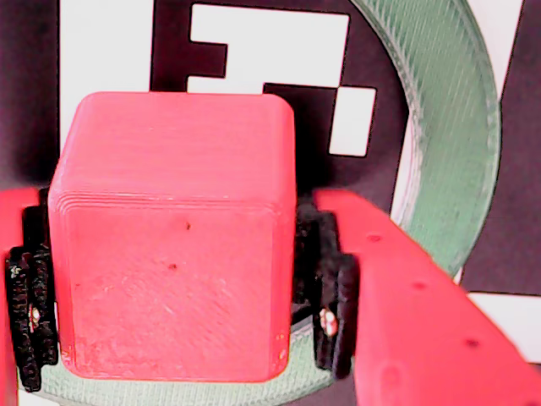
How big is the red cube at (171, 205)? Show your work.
Real span ≈ 6.4 cm
Edges: (168, 380), (174, 93)
Apparent span = sqrt((174 - 168)^2 + (380 - 93)^2) = 287 px
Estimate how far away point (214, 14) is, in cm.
13.7
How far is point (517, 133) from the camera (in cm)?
15.1
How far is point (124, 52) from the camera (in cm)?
14.0
